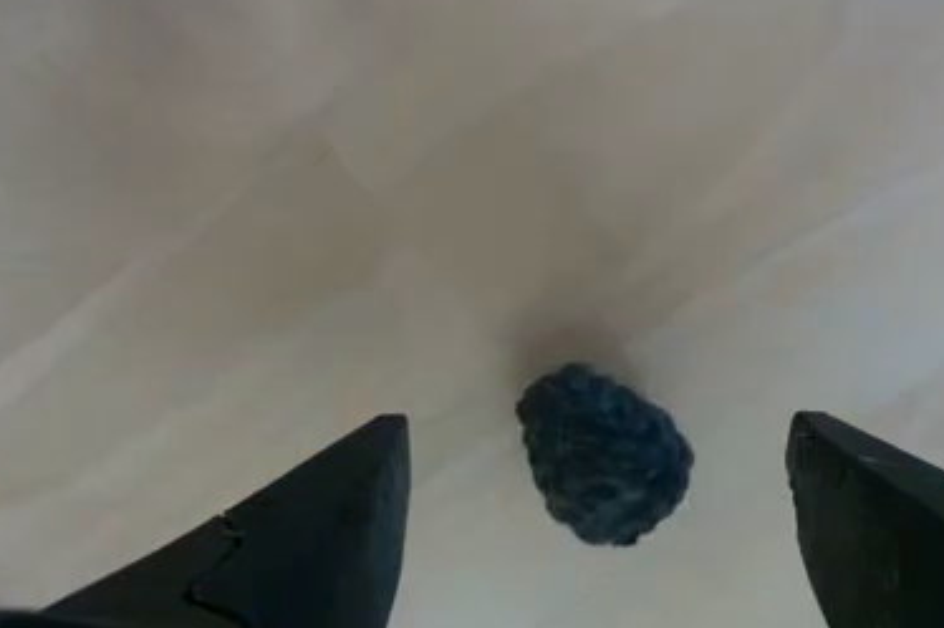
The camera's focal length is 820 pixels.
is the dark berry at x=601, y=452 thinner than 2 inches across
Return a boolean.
True
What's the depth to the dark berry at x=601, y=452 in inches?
4.8
